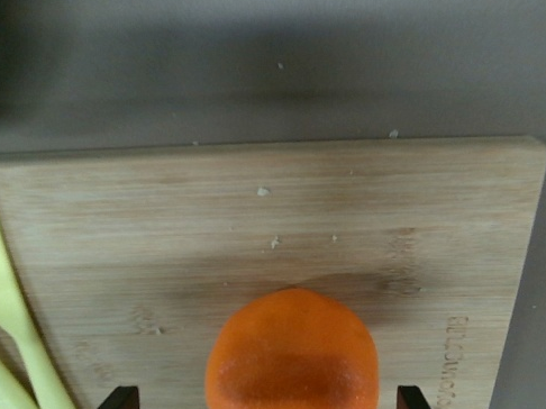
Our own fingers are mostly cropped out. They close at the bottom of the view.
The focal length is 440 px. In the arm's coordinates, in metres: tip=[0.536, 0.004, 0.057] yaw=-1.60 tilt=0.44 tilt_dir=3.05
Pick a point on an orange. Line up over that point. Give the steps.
Orange: pixel (291, 371)
Where the gripper would land: (269, 395)
Gap right in the picture ~ 0.009 m
Gap up in the picture ~ 0.012 m
Picture right, in the arm's axes = (cos(yaw), sin(yaw)) = (cos(-1.60), sin(-1.60)) = (-0.029, -1.000)
Picture up, in the arm's axes = (-sin(yaw), cos(yaw)) = (1.000, -0.029)
Move = gap right * picture right + gap up * picture up = 0.009 * (-0.029, -1.000) + 0.012 * (1.000, -0.029) = (0.012, -0.009) m
Goal = tip + move = (0.536, 0.004) + (0.012, -0.009) = (0.548, -0.005) m
Distance to move = sqrt(0.012**2 + (-0.009)**2) = 0.015 m
Lined up before moving (within 0.02 m)? 0.015 < 0.02, so yes
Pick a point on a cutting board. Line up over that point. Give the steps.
Cutting board: pixel (139, 247)
Where the gripper would land: (269, 395)
Gap right in the picture ~ -0.059 m
Gap up in the picture ~ 0.034 m
Picture right, in the arm's axes = (cos(yaw), sin(yaw)) = (cos(-1.60), sin(-1.60)) = (-0.029, -1.000)
Picture up, in the arm's axes = (-sin(yaw), cos(yaw)) = (1.000, -0.029)
Move = gap right * picture right + gap up * picture up = -0.059 * (-0.029, -1.000) + 0.034 * (1.000, -0.029) = (0.036, 0.058) m
Goal = tip + move = (0.536, 0.004) + (0.036, 0.058) = (0.572, 0.062) m
Distance to move = sqrt(0.036**2 + 0.058**2) = 0.068 m
Lined up before moving (within 0.02 m)? 0.068 >= 0.02, so no
